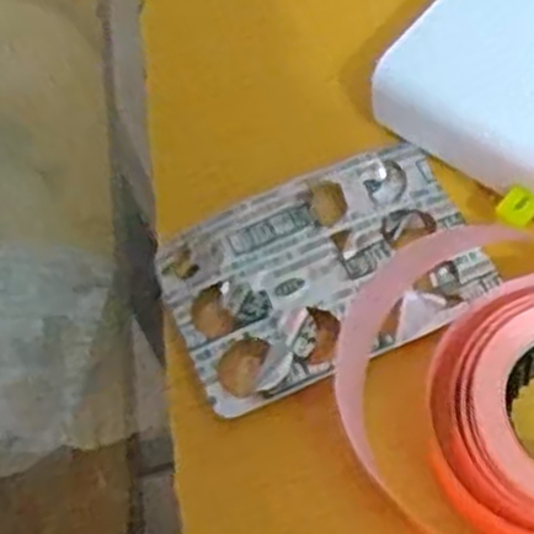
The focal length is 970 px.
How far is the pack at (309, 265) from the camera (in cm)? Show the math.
Opposite edges: (181, 337), (462, 214)
Real size ~ 7.8 cm
Size in the image = sqrt((462 - 181)**2 + (337 - 214)**2) = 307 px
Distance = focal length * real size / size in the image = 970 * 7.8 / 307 = 24.6 cm
